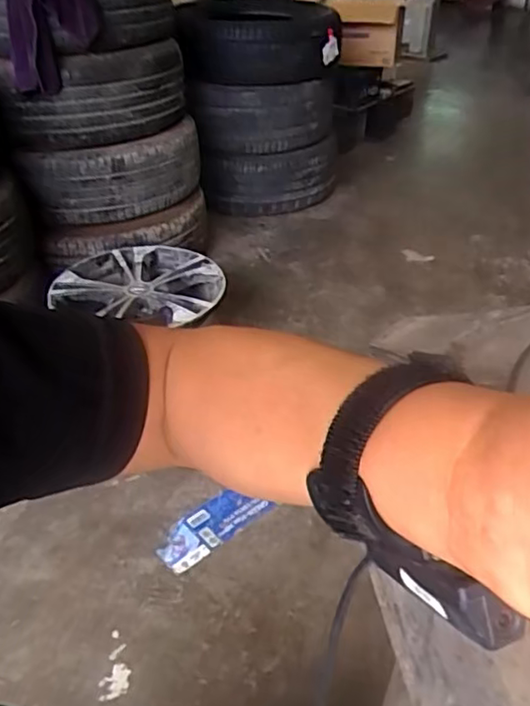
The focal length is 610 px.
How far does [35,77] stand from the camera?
148.3 centimetres

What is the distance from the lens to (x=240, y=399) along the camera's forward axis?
0.280 metres

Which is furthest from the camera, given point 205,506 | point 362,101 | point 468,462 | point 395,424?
point 362,101

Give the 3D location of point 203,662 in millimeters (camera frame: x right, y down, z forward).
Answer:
(-95, 482, 963)

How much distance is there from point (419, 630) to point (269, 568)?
854 mm

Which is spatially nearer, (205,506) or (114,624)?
(114,624)

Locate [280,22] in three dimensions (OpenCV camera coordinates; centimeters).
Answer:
(5.2, -110.2, 203.8)

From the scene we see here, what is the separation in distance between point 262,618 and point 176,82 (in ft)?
4.566

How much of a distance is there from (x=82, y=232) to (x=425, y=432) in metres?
1.654

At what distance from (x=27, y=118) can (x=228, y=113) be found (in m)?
0.706

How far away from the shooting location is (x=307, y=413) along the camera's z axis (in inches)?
9.78

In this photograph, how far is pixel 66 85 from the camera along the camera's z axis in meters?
1.518

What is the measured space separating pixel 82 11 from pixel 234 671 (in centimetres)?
145.0

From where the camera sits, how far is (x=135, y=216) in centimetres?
172.5

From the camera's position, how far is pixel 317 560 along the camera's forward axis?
3.616 feet

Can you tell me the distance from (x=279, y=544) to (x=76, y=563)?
0.366 m

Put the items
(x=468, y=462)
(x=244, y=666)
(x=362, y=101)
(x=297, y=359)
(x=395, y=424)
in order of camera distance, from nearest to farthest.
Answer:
1. (x=468, y=462)
2. (x=395, y=424)
3. (x=297, y=359)
4. (x=244, y=666)
5. (x=362, y=101)

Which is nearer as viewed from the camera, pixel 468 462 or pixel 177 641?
pixel 468 462

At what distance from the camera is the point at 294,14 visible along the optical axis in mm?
2118

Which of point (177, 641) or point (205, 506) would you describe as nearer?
point (177, 641)

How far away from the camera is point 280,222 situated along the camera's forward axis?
223.0 centimetres

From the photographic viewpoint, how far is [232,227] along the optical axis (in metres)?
2.142

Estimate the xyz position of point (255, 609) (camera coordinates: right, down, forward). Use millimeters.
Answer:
(-15, 428, 1029)
